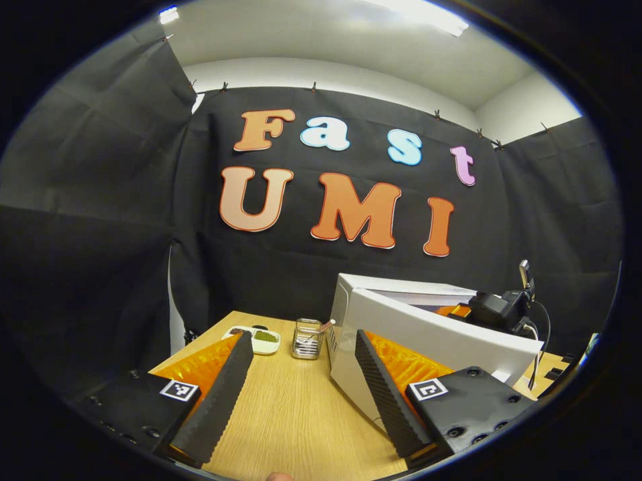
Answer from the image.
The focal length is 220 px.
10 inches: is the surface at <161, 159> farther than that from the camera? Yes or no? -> yes
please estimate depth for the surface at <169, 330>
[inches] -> 29 inches
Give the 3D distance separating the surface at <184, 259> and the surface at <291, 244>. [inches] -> 19 inches
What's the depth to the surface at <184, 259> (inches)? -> 31 inches
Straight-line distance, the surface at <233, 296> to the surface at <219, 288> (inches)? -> 3 inches
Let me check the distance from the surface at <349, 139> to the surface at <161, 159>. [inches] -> 34 inches
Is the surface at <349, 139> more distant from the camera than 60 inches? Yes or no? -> no
